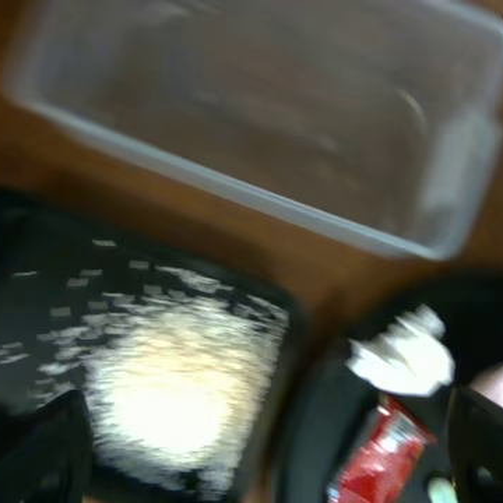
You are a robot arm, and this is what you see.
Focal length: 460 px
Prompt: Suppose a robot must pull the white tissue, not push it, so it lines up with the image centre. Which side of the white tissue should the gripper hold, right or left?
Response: left

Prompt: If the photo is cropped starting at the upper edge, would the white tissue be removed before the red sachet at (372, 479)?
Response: yes

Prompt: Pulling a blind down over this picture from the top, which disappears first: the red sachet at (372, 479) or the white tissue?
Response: the white tissue

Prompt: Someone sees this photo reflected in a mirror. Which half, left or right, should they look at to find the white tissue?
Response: left

